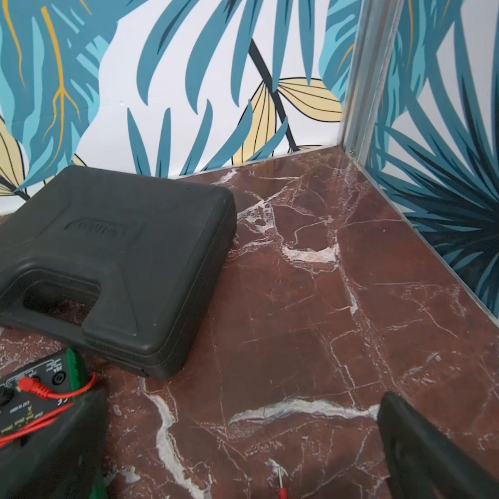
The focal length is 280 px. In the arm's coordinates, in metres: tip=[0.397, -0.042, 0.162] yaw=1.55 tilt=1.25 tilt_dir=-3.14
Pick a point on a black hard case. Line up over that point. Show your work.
Black hard case: pixel (118, 243)
Where the gripper would land: (254, 480)
Offset right in the image ~ -0.120 m
Offset up in the image ~ 0.156 m
Image right, in the arm's axes = (cos(yaw), sin(yaw)) = (cos(1.55), sin(1.55)) = (0.021, 1.000)
Image up, in the arm's axes = (-sin(yaw), cos(yaw)) = (-1.000, 0.021)
Move = offset right * image right + offset up * image up = -0.120 * (0.021, 1.000) + 0.156 * (-1.000, 0.021) = (-0.159, -0.117) m
Goal = tip + move = (0.397, -0.042) + (-0.159, -0.117) = (0.238, -0.159) m
Length of the move = sqrt((-0.159)**2 + (-0.117)**2) = 0.197 m
Lined up to begin with (within 0.02 m)? 0.197 >= 0.02, so no
